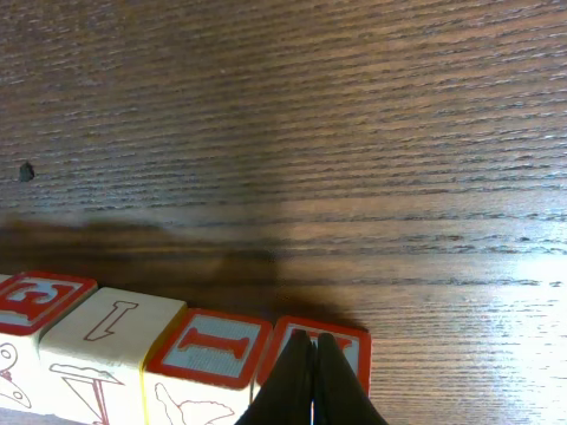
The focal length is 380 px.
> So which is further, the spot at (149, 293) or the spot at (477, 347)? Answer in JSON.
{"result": "spot at (149, 293)"}
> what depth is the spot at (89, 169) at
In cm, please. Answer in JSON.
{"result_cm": 12.1}
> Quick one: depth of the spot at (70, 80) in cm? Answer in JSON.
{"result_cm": 11.1}
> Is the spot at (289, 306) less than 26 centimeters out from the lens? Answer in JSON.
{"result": true}
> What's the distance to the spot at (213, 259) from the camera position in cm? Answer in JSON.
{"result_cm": 12.2}
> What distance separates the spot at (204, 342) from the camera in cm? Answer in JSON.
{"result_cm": 11.6}
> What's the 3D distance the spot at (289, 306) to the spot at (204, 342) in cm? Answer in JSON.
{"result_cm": 2.8}
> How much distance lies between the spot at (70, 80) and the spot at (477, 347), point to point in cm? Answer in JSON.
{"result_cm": 14.3}
